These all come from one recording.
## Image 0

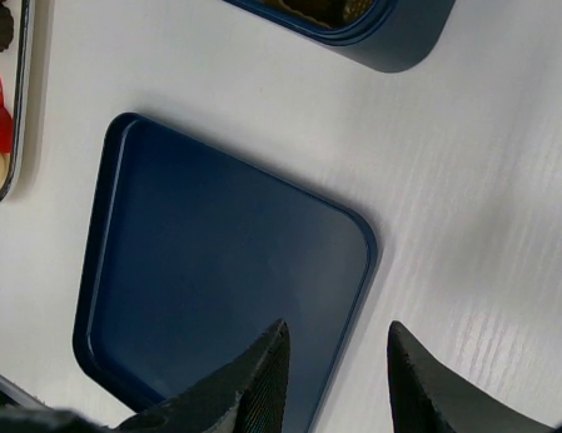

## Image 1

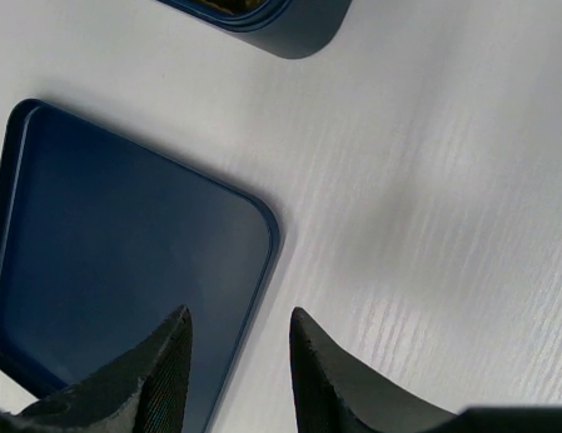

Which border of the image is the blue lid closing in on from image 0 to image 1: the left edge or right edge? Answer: left edge
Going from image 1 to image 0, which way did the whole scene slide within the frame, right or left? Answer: right
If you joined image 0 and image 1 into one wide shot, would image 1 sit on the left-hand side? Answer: no
